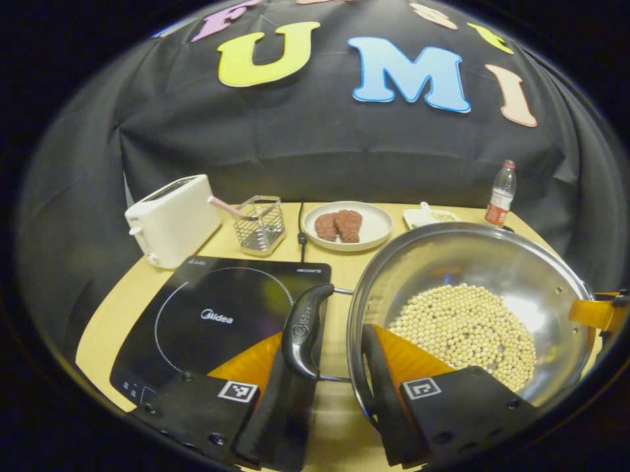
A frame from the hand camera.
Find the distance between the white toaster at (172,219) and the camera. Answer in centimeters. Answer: 38.5 centimeters.
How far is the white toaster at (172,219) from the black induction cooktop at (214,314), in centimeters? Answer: 27.9 centimeters.
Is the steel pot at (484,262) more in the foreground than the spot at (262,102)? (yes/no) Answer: Yes.
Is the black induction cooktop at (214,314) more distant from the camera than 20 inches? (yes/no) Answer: No.
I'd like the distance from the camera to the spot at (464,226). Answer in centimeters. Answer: 20.6 centimeters.
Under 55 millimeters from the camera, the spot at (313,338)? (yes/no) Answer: No.
